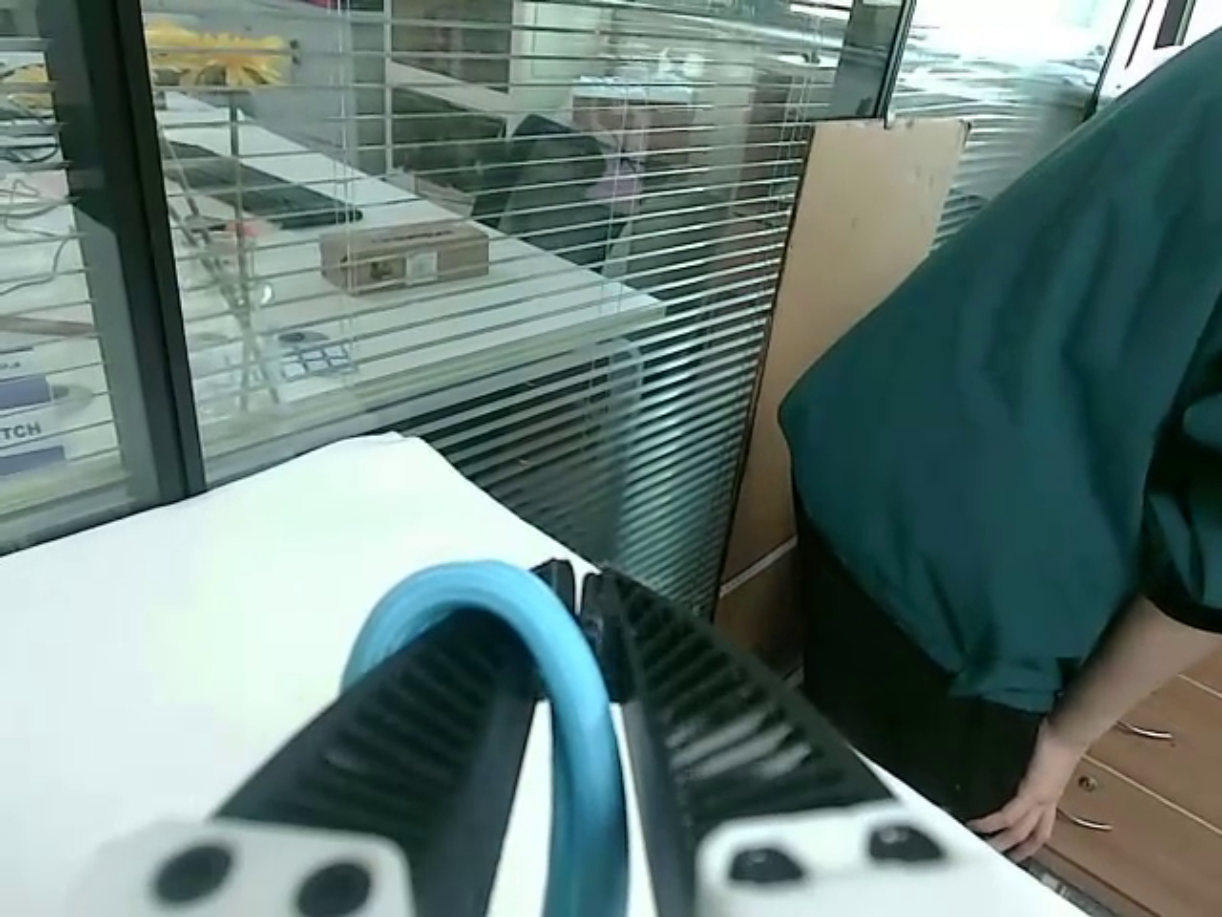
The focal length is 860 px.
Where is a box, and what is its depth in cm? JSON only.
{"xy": [403, 255], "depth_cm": 75.6}
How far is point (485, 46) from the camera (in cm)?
72.2
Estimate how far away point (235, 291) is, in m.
0.656
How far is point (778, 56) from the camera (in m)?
1.002
